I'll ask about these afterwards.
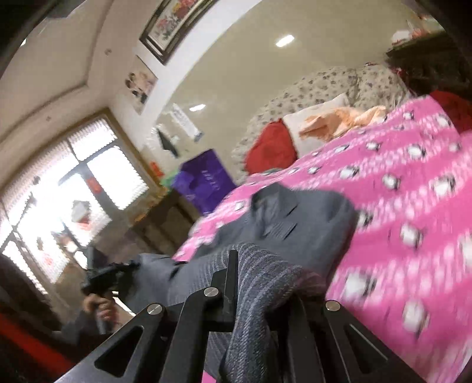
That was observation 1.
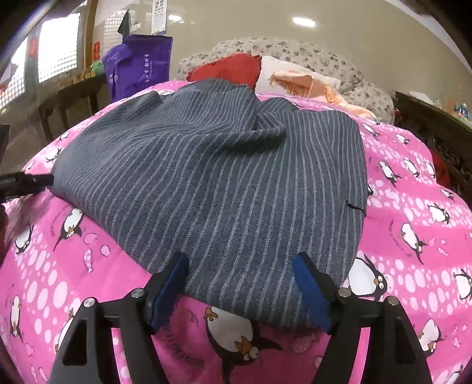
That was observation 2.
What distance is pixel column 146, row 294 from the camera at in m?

0.07 meters

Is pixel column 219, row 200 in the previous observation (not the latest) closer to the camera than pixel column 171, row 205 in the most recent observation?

No

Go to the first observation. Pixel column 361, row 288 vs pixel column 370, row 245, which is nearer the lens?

Pixel column 361, row 288

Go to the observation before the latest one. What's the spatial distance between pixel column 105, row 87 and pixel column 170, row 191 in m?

2.08 meters

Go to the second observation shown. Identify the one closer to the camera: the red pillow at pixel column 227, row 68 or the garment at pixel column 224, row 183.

The garment

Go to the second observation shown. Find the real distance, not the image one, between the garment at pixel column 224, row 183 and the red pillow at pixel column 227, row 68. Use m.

0.90 meters

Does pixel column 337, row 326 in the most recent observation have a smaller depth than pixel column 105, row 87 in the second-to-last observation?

Yes

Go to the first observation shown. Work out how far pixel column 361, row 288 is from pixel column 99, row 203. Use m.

2.95 meters

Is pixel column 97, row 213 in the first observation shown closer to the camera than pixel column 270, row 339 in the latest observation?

No

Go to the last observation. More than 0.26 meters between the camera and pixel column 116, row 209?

No

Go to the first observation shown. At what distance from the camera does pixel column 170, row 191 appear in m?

2.19 meters

